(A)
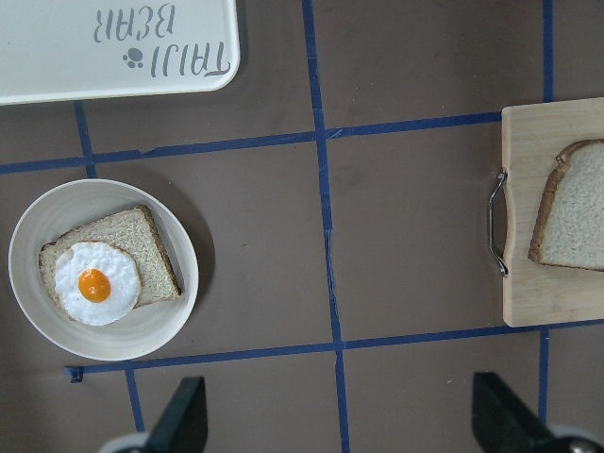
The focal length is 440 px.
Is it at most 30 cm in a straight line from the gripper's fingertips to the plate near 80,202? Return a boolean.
false

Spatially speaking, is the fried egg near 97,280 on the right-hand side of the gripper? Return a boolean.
false

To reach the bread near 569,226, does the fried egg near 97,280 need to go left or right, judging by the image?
right

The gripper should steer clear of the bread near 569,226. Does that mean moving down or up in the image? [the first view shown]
down

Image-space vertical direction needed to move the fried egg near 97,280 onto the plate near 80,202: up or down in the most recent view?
up

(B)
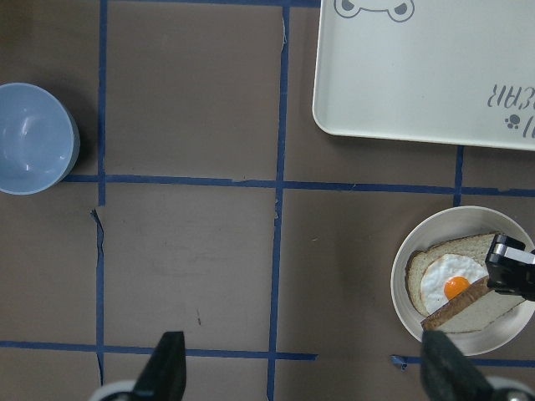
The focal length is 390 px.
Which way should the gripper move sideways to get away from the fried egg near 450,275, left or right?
left

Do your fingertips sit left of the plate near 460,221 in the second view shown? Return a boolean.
true

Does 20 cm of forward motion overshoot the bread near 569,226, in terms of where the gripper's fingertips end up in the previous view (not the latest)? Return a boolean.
false

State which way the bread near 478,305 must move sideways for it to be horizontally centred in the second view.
left

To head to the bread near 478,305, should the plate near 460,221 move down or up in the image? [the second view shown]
down

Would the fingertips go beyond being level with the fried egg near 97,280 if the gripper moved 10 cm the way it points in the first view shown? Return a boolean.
false

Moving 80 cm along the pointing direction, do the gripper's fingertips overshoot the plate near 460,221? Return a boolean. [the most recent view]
true

